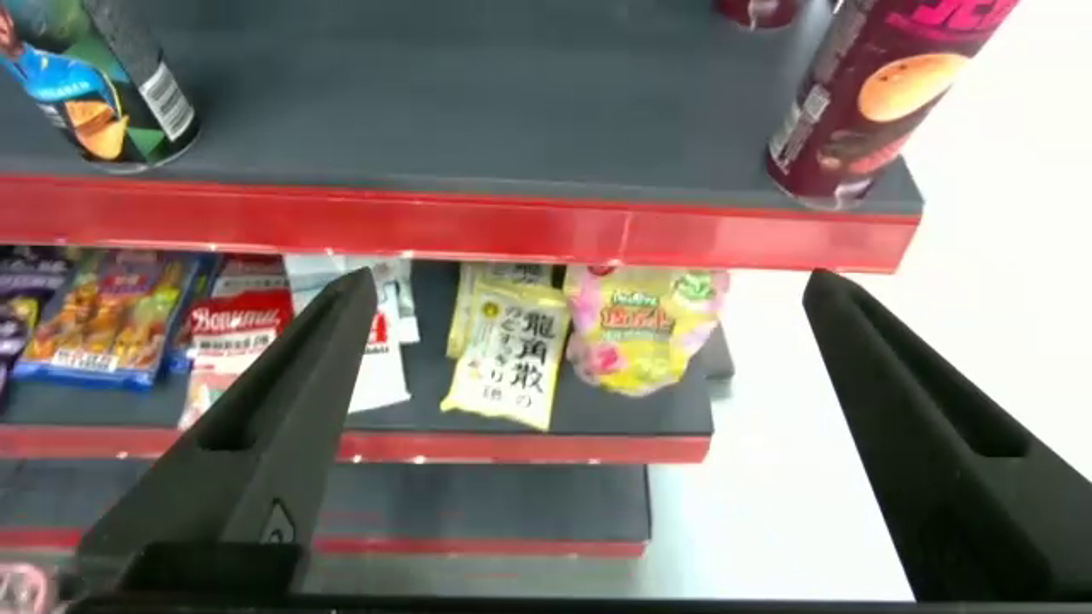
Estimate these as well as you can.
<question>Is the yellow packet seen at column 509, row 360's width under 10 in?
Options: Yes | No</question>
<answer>Yes</answer>
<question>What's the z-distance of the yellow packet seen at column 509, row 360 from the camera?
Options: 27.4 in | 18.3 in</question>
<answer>27.4 in</answer>
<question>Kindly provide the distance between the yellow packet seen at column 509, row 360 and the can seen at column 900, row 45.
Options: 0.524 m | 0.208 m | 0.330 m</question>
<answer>0.524 m</answer>
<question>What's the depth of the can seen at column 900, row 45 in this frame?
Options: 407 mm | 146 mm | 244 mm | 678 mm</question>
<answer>244 mm</answer>
